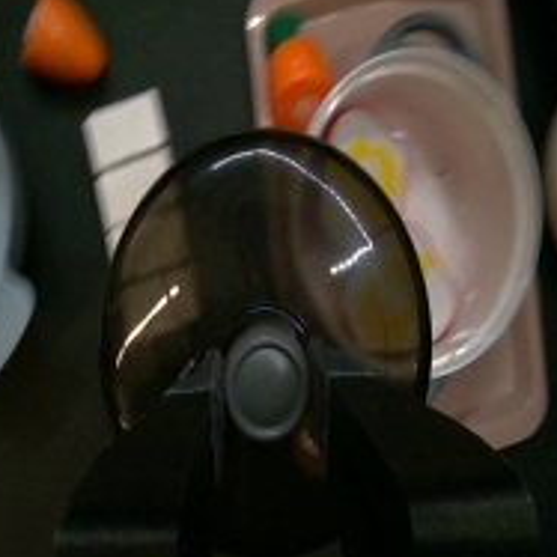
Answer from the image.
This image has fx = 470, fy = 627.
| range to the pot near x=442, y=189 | 28 cm |
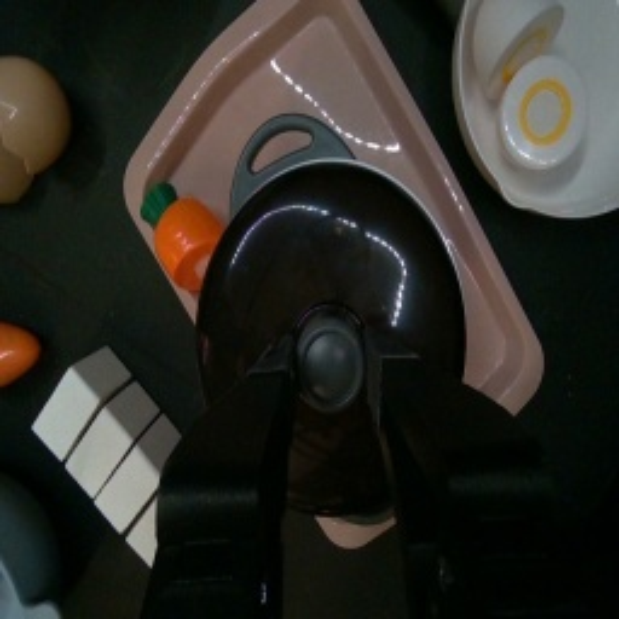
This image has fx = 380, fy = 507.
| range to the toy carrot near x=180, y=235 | 20 cm |
